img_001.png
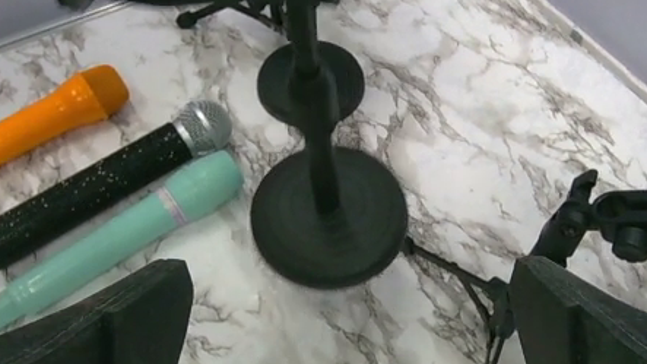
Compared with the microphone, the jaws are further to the right in the image.
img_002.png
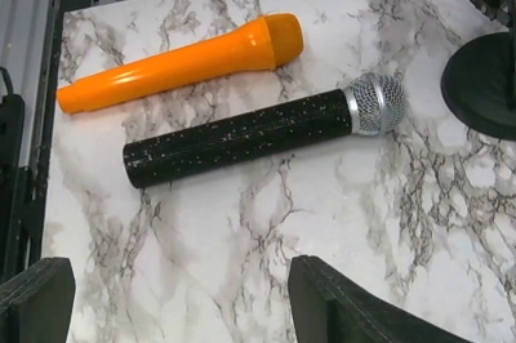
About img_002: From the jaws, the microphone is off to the right as seen in the photo.
